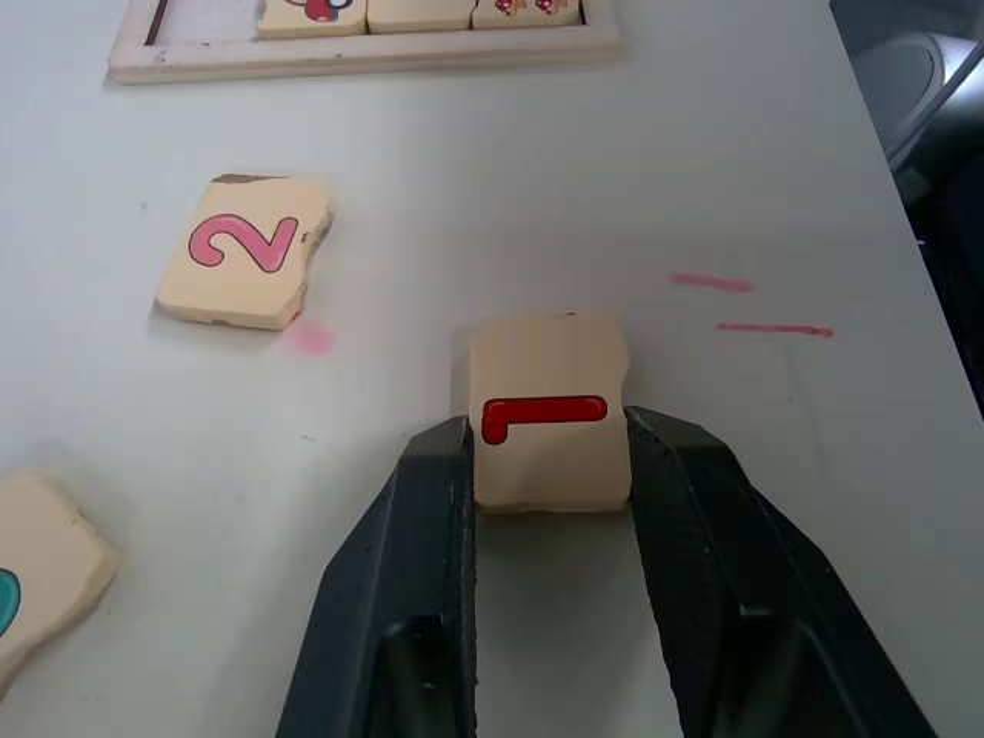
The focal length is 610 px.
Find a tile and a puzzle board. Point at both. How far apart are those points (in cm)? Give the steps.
Tile: at (237, 272), depth ≈ 11.9 cm
Puzzle board: at (172, 39), depth ≈ 15.4 cm
Gap across the image ≈ 7.3 cm
Depth gap = 15.4 - 11.9 = 3.5 cm
Total distance = sqrt(gap across the image^2 + depth gap^2) = sqrt(7.3^2 + 3.5^2) = 8.1 cm
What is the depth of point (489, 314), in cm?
11.9
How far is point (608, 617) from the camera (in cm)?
9.3
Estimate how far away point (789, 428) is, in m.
0.108
